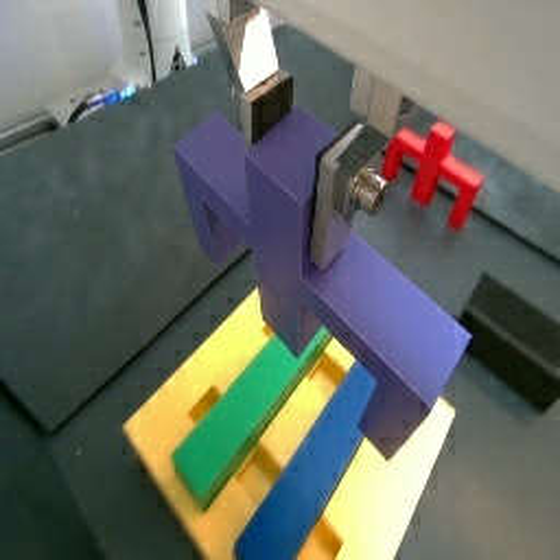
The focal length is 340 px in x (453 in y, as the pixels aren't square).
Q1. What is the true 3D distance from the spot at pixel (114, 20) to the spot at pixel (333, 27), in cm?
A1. It's about 95.2 cm.

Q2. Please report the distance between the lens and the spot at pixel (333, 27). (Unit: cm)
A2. The depth is 7.3 cm.

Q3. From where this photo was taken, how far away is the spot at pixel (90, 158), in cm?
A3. That's 38.7 cm.

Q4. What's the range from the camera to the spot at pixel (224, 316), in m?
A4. Somewhere near 0.455 m.

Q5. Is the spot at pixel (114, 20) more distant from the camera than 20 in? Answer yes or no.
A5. yes

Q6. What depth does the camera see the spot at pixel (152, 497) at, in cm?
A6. The spot at pixel (152, 497) sits about 33.6 cm away.

